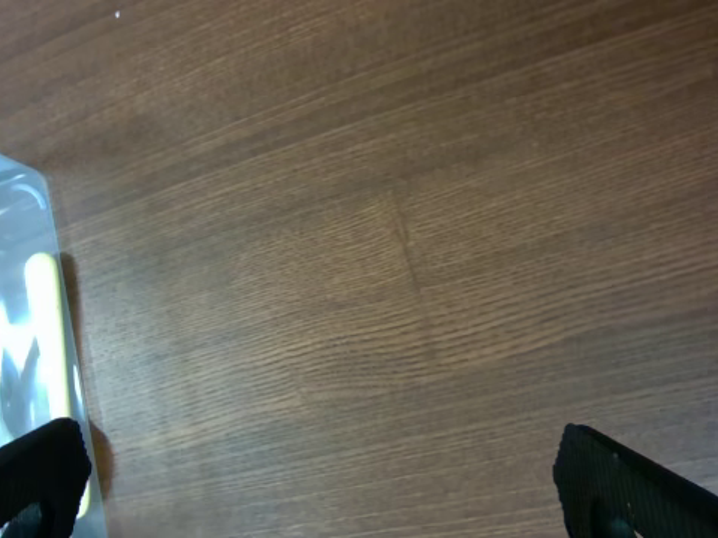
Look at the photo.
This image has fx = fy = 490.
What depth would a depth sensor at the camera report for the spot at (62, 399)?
0.272 metres
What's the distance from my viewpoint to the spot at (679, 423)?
0.234 metres
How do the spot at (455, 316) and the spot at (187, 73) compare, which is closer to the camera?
the spot at (455, 316)
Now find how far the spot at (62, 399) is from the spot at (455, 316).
0.231 metres
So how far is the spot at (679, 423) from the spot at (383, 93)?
0.220 metres
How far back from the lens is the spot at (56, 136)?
0.303 metres
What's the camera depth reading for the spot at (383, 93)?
0.274 metres
